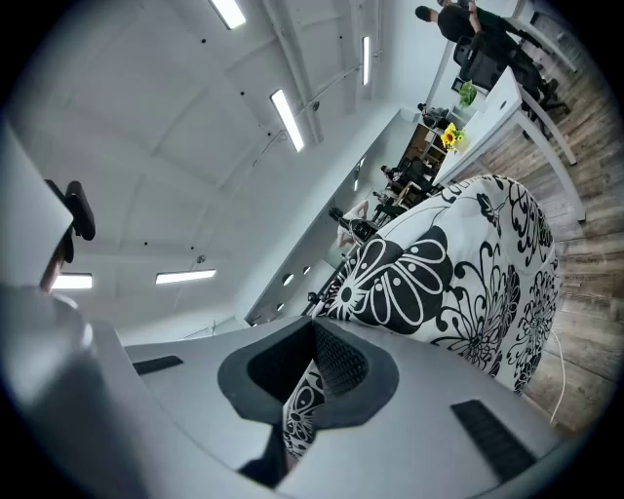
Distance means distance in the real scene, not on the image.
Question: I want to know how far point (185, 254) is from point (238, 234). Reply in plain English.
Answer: Around 1.46 meters.

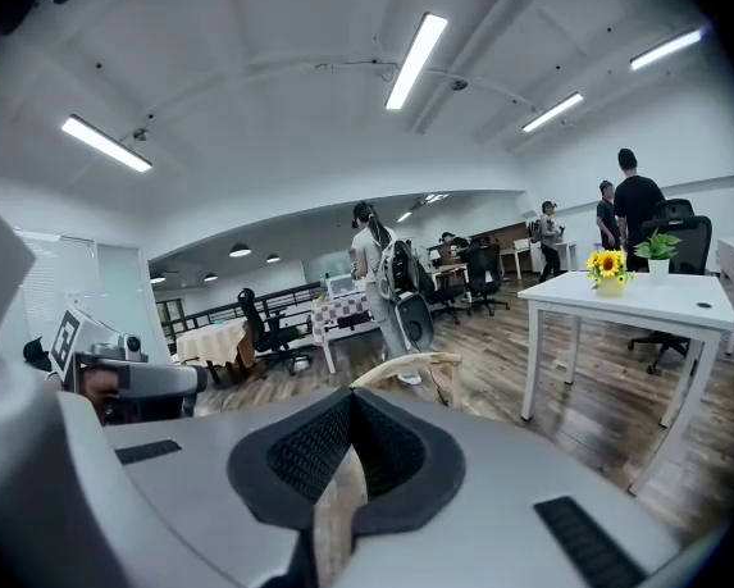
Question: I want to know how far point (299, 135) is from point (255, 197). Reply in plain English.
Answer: Around 1.36 meters.

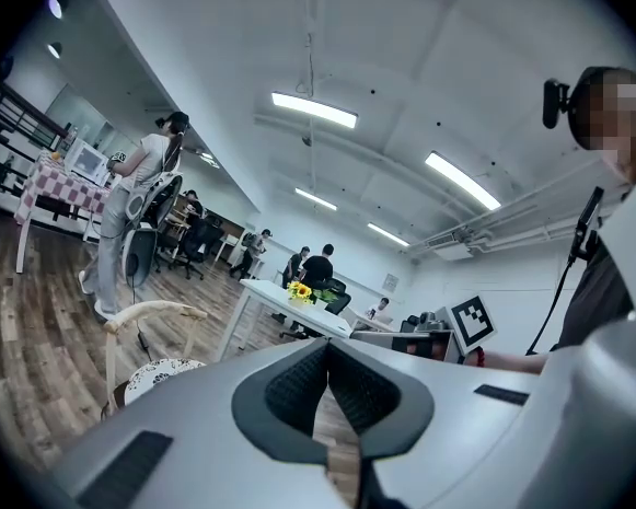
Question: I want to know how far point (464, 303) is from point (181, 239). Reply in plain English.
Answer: Around 3.77 meters.

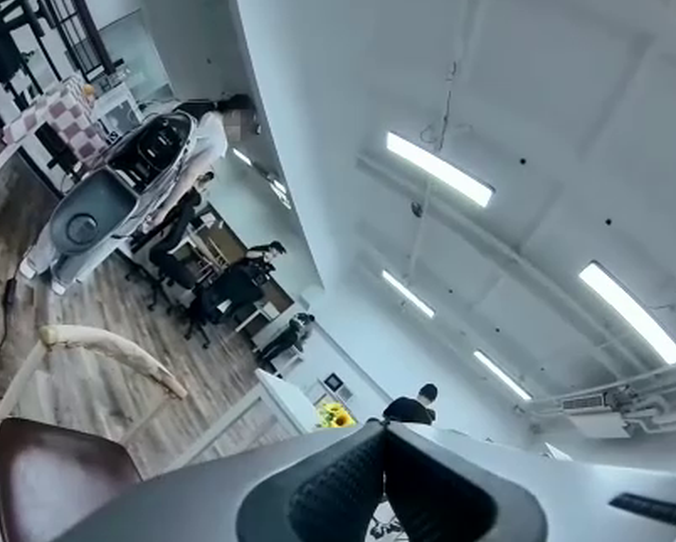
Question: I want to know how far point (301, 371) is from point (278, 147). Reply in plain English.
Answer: Around 4.03 meters.

